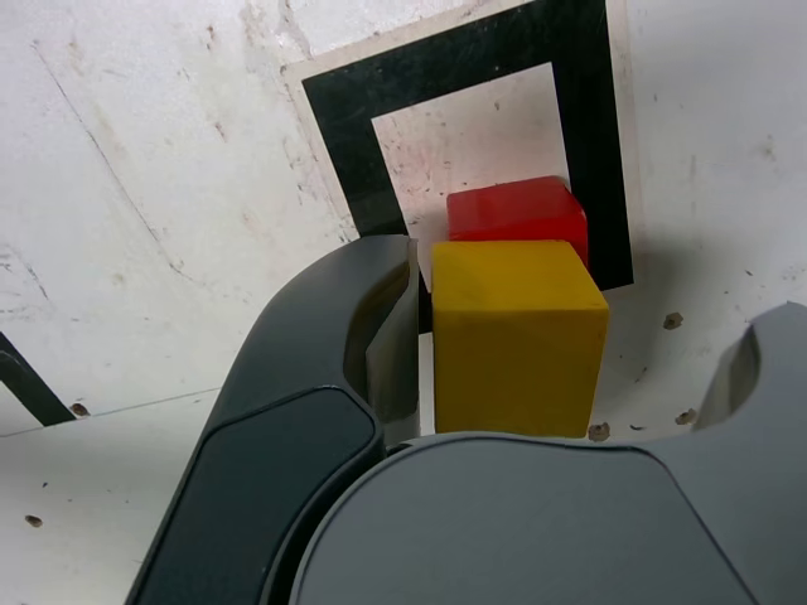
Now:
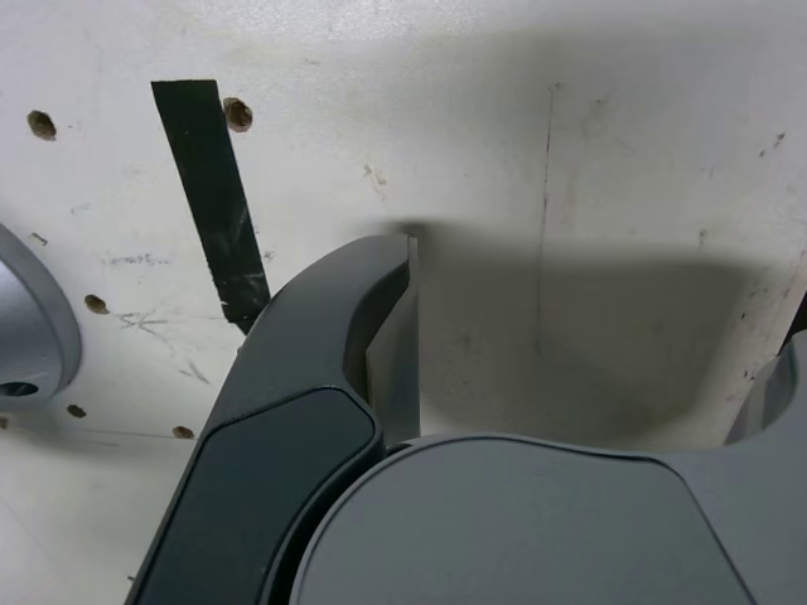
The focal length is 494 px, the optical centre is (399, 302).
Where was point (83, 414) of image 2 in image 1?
out of view
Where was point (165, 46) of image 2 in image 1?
out of view
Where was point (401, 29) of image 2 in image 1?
out of view
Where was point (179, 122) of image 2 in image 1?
out of view
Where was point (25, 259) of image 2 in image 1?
out of view
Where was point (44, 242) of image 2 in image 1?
out of view
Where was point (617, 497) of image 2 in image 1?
on the gripper
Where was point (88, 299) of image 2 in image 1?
out of view
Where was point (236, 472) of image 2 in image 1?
on the gripper
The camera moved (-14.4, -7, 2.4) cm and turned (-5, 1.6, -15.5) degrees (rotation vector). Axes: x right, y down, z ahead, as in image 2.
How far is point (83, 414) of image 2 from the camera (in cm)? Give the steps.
Match in image 1: out of view, so can't triangulate
Estimated depth ≈ 22.0 cm
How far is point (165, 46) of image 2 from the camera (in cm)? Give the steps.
Match in image 1: out of view, so can't triangulate
Estimated depth ≈ 13.0 cm
